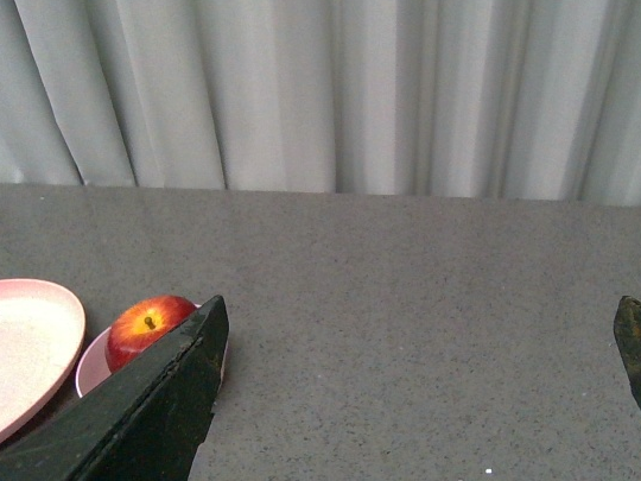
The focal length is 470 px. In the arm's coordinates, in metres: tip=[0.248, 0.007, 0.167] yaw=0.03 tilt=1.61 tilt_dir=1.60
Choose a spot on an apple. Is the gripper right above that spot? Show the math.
Apple: pixel (144, 323)
Going straight down, the gripper lands: below the image
Gap right in the image ≈ -0.189 m
Gap up in the image ≈ 0.201 m
Image right, in the arm's axes = (cos(yaw), sin(yaw)) = (cos(0.03), sin(0.03)) = (1.000, 0.030)
Image up, in the arm's axes = (-sin(yaw), cos(yaw)) = (-0.030, 1.000)
Move = gap right · image right + gap up · image up = -0.189 · (1.000, 0.030) + 0.201 · (-0.030, 1.000) = (-0.195, 0.195) m
Target = tip + move = (0.248, 0.007) + (-0.195, 0.195) = (0.053, 0.202) m
Length of the move = √((-0.195)² + 0.195²) = 0.276 m
Lined up (within 0.02 m)? 0.276 ≥ 0.02, so no
